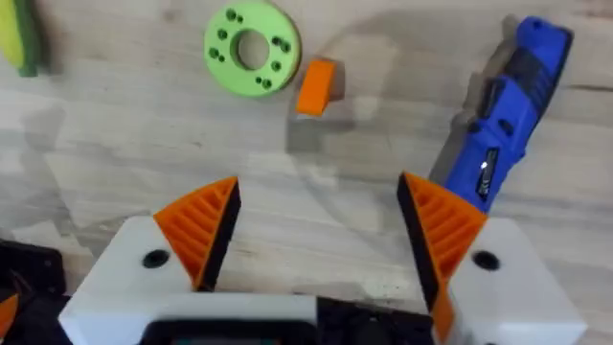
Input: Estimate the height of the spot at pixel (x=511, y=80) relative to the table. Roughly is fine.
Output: Its height is 3cm.
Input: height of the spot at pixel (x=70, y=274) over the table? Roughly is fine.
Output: It's 0cm up.
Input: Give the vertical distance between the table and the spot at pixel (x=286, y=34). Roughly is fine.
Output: Its height is 2cm.
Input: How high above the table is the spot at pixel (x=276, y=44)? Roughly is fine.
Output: Its height is 2cm.
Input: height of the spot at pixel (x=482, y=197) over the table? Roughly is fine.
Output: Its height is 4cm.
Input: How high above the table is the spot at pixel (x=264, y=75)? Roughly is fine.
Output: Its height is 2cm.
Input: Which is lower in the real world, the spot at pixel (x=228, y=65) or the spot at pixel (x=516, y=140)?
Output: It's the spot at pixel (x=228, y=65).
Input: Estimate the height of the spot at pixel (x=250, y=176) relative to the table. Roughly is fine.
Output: It's 0cm up.
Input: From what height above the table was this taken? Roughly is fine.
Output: It's 35cm up.
